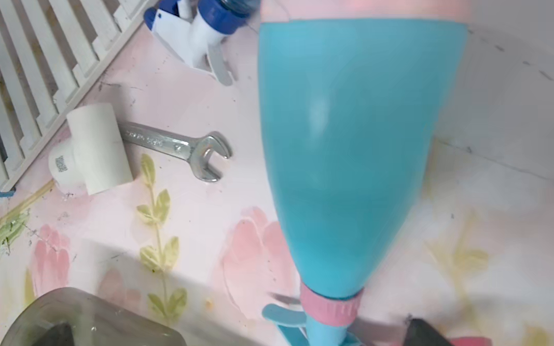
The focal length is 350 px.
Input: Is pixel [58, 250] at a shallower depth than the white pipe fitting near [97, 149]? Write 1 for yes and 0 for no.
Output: 0
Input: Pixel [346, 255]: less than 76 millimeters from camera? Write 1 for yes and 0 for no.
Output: 0
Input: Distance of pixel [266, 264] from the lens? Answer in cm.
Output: 23.0 centimeters
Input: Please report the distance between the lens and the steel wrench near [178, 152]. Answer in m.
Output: 0.250 meters
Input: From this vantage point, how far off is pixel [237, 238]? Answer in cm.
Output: 23.7 centimeters
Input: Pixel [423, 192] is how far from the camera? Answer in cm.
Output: 19.4 centimeters
